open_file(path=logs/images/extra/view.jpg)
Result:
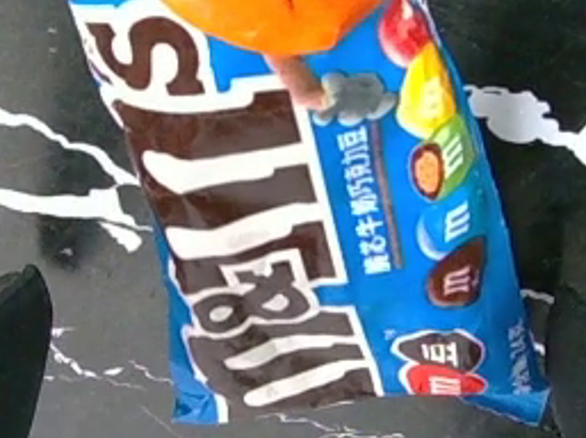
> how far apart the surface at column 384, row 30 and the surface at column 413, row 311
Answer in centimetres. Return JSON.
{"answer_cm": 4.1}
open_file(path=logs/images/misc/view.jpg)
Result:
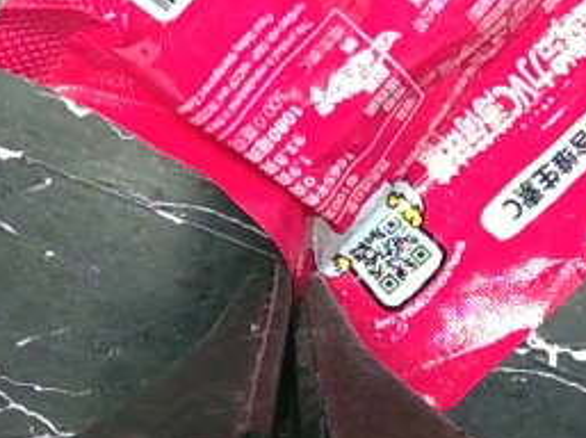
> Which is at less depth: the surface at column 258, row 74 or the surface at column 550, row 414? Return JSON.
{"answer": "surface at column 258, row 74"}
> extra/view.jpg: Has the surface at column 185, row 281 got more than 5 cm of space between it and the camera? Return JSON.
{"answer": true}
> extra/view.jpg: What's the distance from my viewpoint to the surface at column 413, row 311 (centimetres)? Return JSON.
{"answer_cm": 11.7}
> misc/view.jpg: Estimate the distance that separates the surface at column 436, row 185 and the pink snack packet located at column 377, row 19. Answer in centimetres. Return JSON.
{"answer_cm": 3.5}
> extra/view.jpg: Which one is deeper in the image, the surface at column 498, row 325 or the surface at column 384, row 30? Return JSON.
{"answer": "surface at column 498, row 325"}
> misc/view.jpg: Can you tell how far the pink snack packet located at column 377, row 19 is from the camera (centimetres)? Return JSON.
{"answer_cm": 12.2}
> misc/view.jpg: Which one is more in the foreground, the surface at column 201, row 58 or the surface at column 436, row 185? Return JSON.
{"answer": "surface at column 201, row 58"}
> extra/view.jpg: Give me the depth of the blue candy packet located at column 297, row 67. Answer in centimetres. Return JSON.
{"answer_cm": 9.3}
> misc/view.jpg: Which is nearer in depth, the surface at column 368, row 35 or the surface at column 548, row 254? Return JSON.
{"answer": "surface at column 368, row 35"}
